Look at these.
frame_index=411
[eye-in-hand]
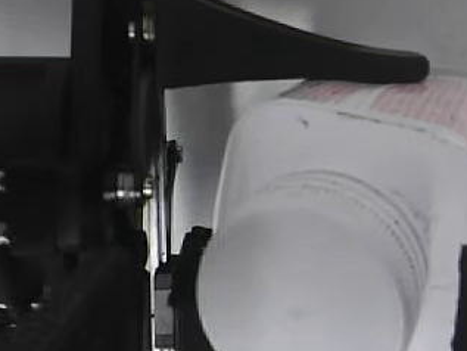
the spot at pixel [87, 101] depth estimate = 170mm
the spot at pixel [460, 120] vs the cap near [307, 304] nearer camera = The cap near [307, 304]
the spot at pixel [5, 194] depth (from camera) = 163mm
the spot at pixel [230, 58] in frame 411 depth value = 177mm
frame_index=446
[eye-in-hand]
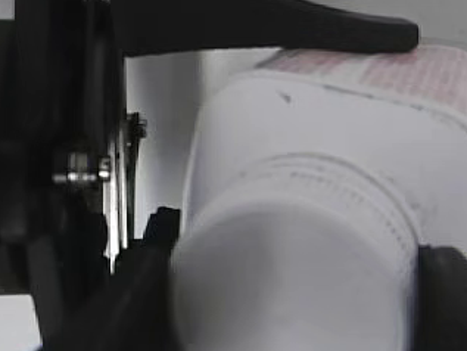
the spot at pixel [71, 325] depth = 95mm
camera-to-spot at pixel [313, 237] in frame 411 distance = 121mm
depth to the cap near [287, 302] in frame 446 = 106mm
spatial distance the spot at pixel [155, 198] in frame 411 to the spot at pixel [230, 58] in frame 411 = 48mm
